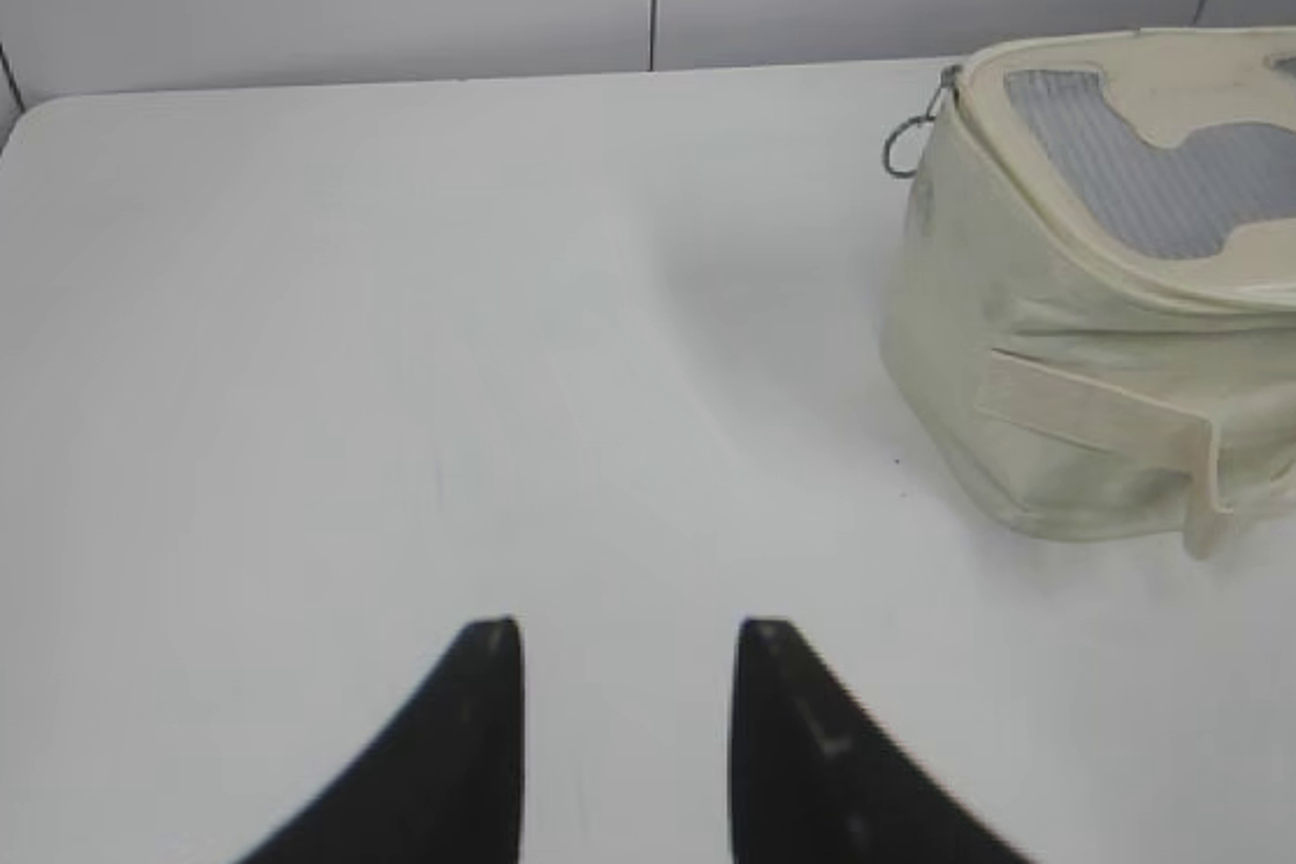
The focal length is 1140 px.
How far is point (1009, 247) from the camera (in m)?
0.343
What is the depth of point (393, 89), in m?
0.614
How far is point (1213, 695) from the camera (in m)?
0.365
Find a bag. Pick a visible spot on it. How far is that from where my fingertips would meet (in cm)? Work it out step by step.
Where the fingertips would meet: at (629, 699), depth ≈ 12.0 cm
Bag: at (1125, 356), depth ≈ 33.7 cm
Ahead = object depth - fingertip depth = 33.7 - 12.0 = 21.7 cm
Right of the fingertips ≈ 15.0 cm
Down from the fingertips ≈ -4.3 cm
Straight-line distance = √(ahead² + right² + down²) = √(21.7² + 15.0² + (-4.3)²) = 26.7 cm
